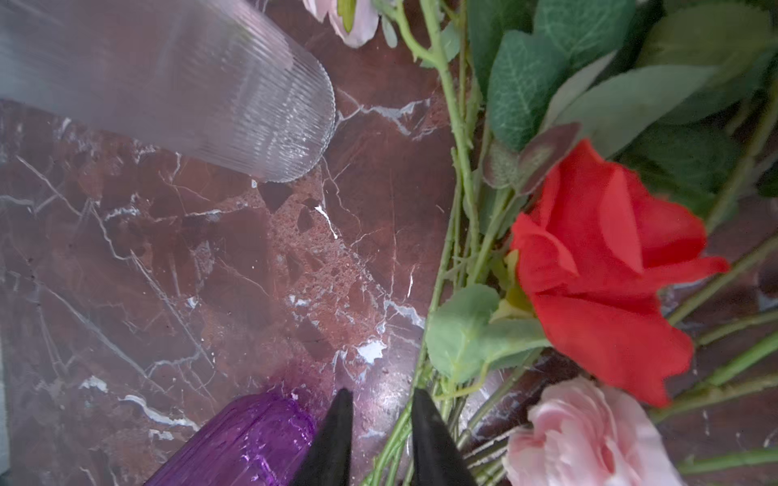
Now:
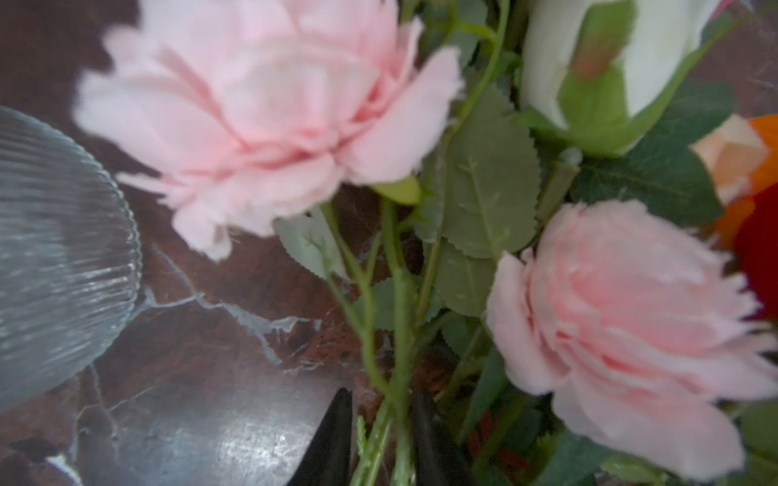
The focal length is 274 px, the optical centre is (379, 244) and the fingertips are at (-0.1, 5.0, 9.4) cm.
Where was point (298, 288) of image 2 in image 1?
[411, 83]
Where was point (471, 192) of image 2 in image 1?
out of view
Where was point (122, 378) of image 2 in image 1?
[336, 161]
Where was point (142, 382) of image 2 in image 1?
[344, 161]
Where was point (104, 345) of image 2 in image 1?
[325, 146]
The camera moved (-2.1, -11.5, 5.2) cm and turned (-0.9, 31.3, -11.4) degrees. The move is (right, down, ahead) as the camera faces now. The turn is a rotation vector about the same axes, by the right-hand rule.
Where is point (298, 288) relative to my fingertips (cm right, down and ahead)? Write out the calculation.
Same point in image 1: (411, 83)
Lens distortion: small
With the camera's turn undone = (411, 83) rotated by (0.9, -31.3, 11.4) degrees = (290, 62)
Parallax in y = 62 − 288 = -226 px
Pixels from centre = 62 − 244 = -182 px
Depth = (focal length × move down − pixels from centre × move ahead) ÷ parallax = (274 × (-11.5) − (-182) × 5.2) ÷ (-226) = (-3151 − (-946.4)) ÷ (-226) = -2204.6 ÷ (-226) = 9.8 cm
Right of the camera = (x − centre x) × depth ÷ focal length = (298 − 379) × 9.8 ÷ 274 = -2.9 cm
Down from the camera = (y − centre y) × depth ÷ focal length = (288 − 244) × 9.8 ÷ 274 = 1.6 cm
From the fingertips = (right, down, depth) − fingertips = (-2.9, 1.6, 9.8) − (-0.1, 5.0, 9.4) = (-2.8, -3.4, 0.4) cm
Would the fingertips close on that exact spot? no
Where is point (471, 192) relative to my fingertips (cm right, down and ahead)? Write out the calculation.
Same point in image 1: out of view, so can't triangulate
Depth by eye ≈ 7.6 cm
Right of the camera = (x − centre x) × depth ÷ focal length = (471 − 379) × 7.6 ÷ 274 = 2.6 cm
Down from the camera = (y − centre y) × depth ÷ focal length = (192 − 244) × 7.6 ÷ 274 = -1.4 cm
From the fingertips = (right, down, depth) − fingertips = (2.6, -1.4, 7.6) − (-0.1, 5.0, 9.4) = (2.7, -6.4, -1.8) cm
Would the fingertips close on that exact spot? no
